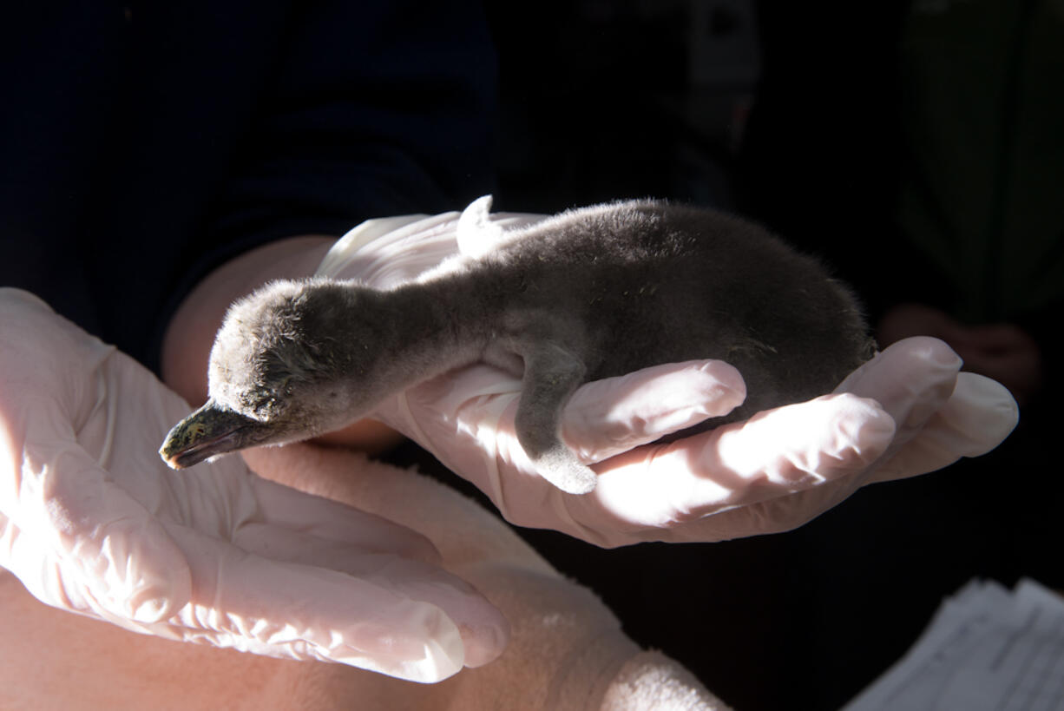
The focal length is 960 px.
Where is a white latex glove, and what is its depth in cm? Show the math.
Position in the image: (665, 401)
Edge pixels: (325, 273), (989, 450)
Size in pixels = √((989 - 325)² + (450 - 273)²) = 687 px
Physical size ≈ 18.5 cm
Depth = focal length × physical size / size in pixels = 960 × 18.5 / 687 = 25.9 cm
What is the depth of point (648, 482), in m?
0.264
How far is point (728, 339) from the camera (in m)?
0.264
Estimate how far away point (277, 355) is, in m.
0.252
